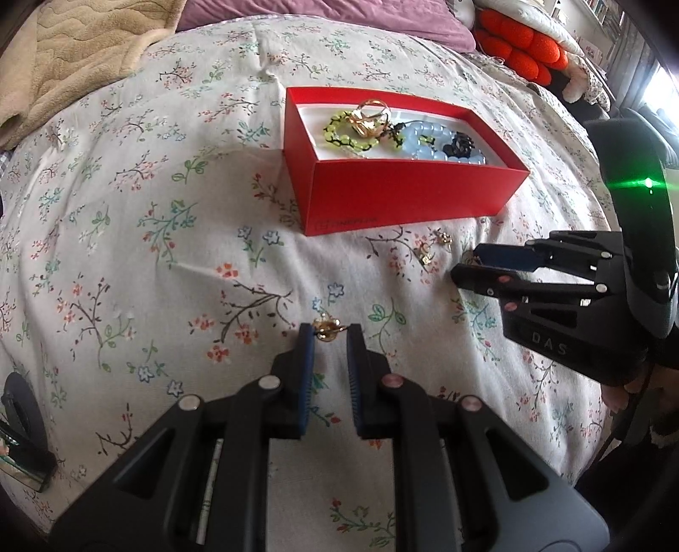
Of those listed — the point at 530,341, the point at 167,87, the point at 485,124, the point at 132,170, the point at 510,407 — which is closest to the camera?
the point at 530,341

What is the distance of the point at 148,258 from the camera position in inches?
5.18

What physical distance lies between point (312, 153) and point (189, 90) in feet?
0.804

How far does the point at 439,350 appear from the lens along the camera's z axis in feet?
0.447

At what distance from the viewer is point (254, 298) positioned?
0.132 m

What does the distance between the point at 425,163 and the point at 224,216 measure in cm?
12.1

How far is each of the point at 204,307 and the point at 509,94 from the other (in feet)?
2.095

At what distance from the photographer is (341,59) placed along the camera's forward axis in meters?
0.283

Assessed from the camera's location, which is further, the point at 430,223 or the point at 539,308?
the point at 430,223

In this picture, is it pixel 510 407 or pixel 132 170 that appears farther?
pixel 132 170

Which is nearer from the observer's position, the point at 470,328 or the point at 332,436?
the point at 332,436

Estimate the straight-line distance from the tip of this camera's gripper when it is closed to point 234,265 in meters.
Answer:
0.063

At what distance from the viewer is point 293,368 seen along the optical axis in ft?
0.275

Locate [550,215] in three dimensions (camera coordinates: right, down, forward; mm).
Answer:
(263, -62, 222)

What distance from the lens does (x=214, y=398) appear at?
107 mm

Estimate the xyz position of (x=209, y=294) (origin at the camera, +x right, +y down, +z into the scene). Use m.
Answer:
(-0.063, 0.014, 0.128)

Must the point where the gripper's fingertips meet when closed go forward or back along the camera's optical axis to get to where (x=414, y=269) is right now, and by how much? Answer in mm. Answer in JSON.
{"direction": "forward", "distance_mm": 31}

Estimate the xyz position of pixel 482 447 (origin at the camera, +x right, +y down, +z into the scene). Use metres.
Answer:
(0.038, 0.045, 0.045)

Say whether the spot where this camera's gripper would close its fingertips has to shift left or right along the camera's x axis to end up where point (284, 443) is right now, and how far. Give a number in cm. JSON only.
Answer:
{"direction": "left", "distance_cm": 2.0}

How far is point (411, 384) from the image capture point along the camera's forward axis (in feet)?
0.243

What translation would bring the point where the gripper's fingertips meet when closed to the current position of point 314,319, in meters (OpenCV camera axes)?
(-0.007, -0.008, 0.005)

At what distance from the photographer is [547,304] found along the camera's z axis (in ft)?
0.299

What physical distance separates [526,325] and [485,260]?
92 mm

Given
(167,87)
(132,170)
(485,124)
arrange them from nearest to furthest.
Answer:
(132,170) → (485,124) → (167,87)

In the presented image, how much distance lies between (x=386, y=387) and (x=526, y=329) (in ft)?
0.240

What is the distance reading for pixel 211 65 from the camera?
0.239 meters

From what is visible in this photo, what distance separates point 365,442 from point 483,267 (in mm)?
123
